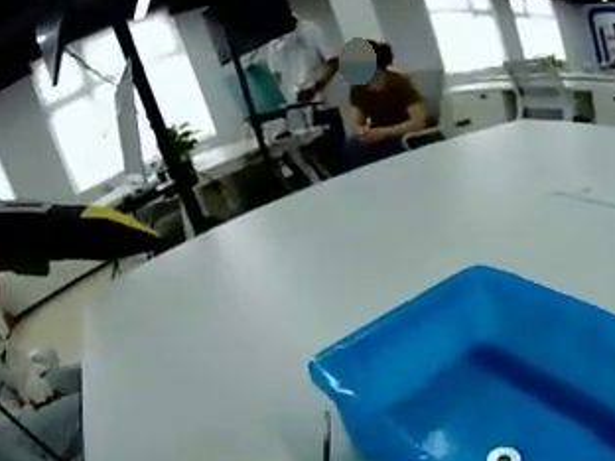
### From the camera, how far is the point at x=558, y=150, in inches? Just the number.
25.7

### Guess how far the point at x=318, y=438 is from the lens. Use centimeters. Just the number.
20.7

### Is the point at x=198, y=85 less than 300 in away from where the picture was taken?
Yes.

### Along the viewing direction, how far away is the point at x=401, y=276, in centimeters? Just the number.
35.8

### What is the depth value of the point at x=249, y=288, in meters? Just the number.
0.432

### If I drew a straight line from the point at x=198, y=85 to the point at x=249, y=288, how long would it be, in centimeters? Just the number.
430.5

